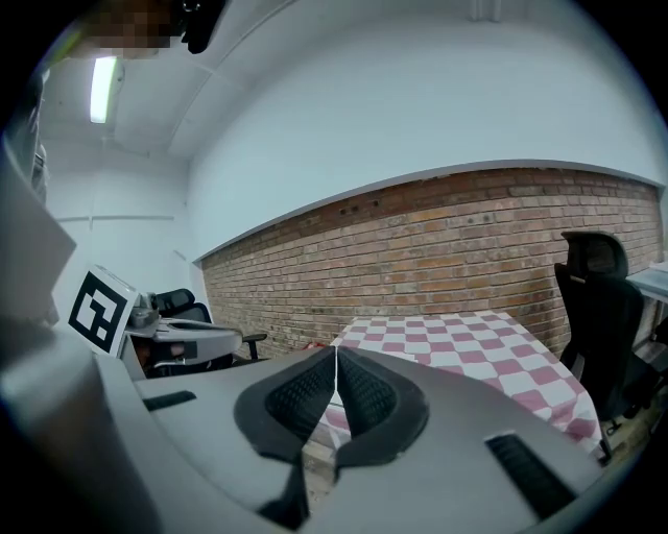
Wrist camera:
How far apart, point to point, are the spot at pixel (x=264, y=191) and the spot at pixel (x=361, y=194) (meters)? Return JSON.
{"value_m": 0.655}

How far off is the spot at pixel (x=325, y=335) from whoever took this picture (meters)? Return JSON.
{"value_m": 1.025}

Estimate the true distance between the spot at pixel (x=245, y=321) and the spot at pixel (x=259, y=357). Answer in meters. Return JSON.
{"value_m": 0.413}

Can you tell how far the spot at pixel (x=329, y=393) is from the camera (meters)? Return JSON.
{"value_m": 0.091}

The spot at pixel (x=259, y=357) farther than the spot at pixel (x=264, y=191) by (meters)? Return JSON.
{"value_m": 0.498}

